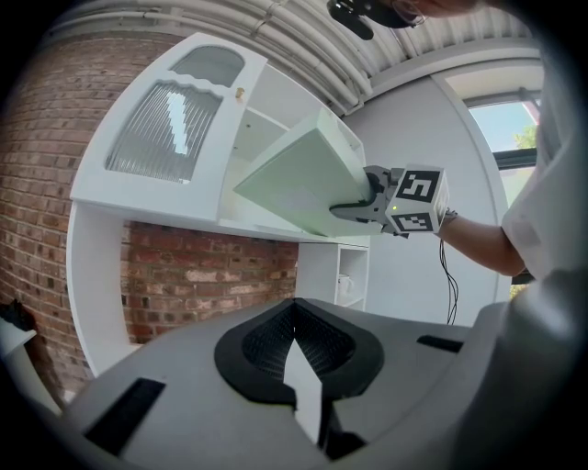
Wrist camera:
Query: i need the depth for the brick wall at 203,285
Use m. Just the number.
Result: 0.480
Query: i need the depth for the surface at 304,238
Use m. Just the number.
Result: 0.403
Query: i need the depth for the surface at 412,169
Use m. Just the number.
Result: 0.155
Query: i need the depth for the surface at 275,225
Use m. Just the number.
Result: 0.626
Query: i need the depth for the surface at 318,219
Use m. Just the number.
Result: 0.356
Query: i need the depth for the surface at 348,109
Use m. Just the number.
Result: 1.026
